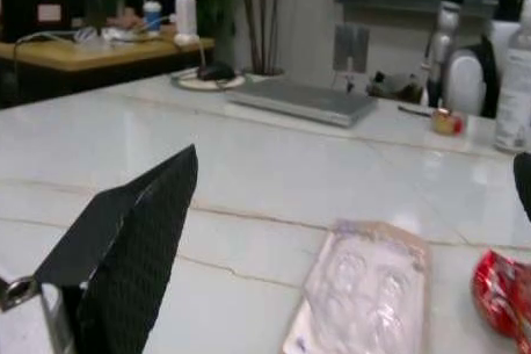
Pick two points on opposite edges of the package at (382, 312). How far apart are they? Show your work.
Physical span ≈ 10.9 cm
Endpoints: (304, 288), (427, 327)
Span in the image = sqrt((427 - 304)^2 + (327 - 288)^2) = 129 px
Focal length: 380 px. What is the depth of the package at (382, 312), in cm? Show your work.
Depth = focal length * physical span / span in the image = 380 * 10.9 / 129 = 32.1 cm
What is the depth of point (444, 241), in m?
0.42
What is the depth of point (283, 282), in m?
0.36
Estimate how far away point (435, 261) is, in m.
0.39
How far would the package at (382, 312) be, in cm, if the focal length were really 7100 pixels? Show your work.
Depth = focal length * physical span / span in the image = 7100 * 10.9 / 129 = 599.9 cm
